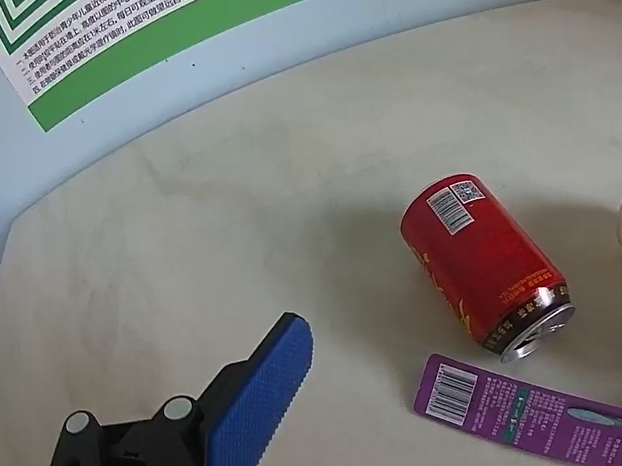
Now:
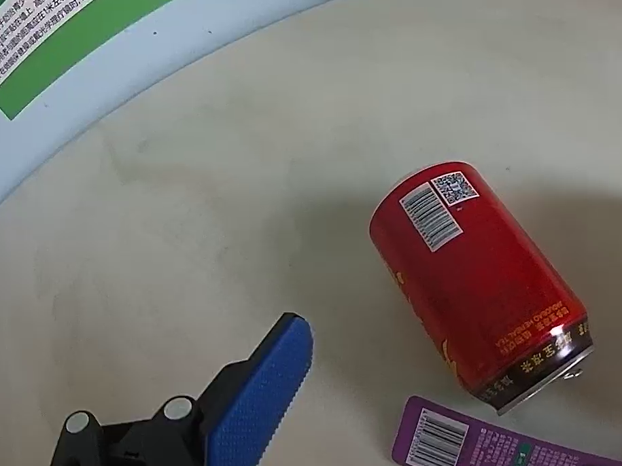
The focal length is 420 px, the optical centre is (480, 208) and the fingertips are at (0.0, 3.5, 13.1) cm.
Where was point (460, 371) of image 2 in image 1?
[471, 324]
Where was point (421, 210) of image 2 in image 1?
[443, 206]
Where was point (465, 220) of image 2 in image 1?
[475, 213]
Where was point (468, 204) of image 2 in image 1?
[477, 202]
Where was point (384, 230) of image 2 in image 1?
[412, 224]
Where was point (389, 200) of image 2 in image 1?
[417, 201]
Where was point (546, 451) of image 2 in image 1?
[539, 394]
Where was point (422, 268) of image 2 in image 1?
[443, 248]
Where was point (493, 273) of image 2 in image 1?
[496, 248]
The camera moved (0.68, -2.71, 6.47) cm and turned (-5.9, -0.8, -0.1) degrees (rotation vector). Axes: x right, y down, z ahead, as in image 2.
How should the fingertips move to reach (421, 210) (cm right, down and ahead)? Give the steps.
Match in image 1: (443, 206)
Lens distortion: small
Corrected for the turn = (443, 206) rotated by (5.9, 0.8, 0.1) degrees = (449, 163)
Disparity in y = 163 - 210 = -47 px
Pixels from centre = 163 - 208 = -45 px
Depth = (focal length * move down - pixels from centre * move ahead) / disparity = (420 * (-2.71) - (-45) * 6.47) / (-47) = (-1138.2 - (-291.15)) / (-47) = -847.05 / (-47) = 18.0 cm
Right of the camera = (x - centre x) * depth / focal length = (421 - 480) * 18.0 / 420 = -2.5 cm
Down from the camera = (y - centre y) * depth / focal length = (210 - 208) * 18.0 / 420 = 0.1 cm
From the fingertips = (right, down, depth) - fingertips = (-2.5, 0.1, 18.0) - (0.0, 3.5, 13.1) = (-2.5, -3.4, 4.9) cm
If I closed now, would that point be between the fingertips? no
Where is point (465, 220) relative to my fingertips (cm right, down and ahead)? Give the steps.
Match in image 1: (475, 213)
Lens distortion: small
Corrected for the turn = (475, 213) rotated by (5.9, 0.8, 0.1) degrees = (481, 170)
Disparity in y = 170 - 220 = -50 px
Pixels from centre = 170 - 208 = -38 px
Depth = (focal length * move down - pixels from centre * move ahead) / disparity = (420 * (-2.71) - (-38) * 6.47) / (-50) = (-1138.2 - (-245.86)) / (-50) = -892.34 / (-50) = 17.8 cm
Right of the camera = (x - centre x) * depth / focal length = (465 - 480) * 17.8 / 420 = -0.6 cm
Down from the camera = (y - centre y) * depth / focal length = (220 - 208) * 17.8 / 420 = 0.5 cm
From the fingertips = (right, down, depth) - fingertips = (-0.6, 0.5, 17.8) - (0.0, 3.5, 13.1) = (-0.6, -3.0, 4.7) cm
If I closed now, would that point be between the fingertips? no
